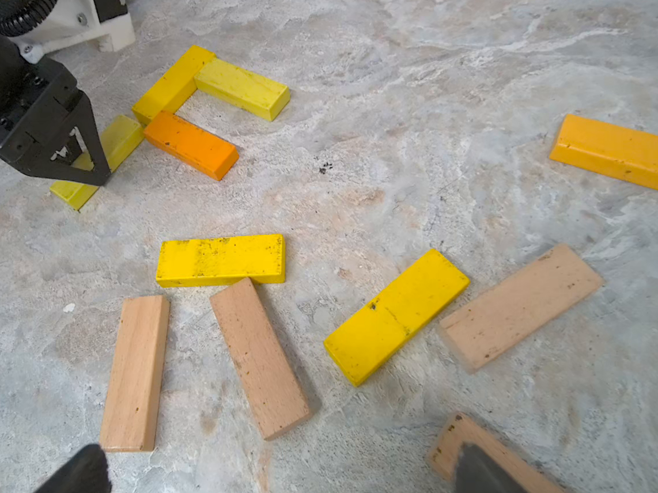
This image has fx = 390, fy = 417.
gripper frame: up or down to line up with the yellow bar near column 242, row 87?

Up.

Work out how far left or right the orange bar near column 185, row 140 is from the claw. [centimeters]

7.8 centimeters left.

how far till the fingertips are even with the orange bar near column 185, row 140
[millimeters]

Around 268 millimeters.

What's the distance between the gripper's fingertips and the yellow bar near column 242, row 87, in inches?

Around 12.1 inches.

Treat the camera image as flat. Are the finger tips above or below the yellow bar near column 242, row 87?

Below.

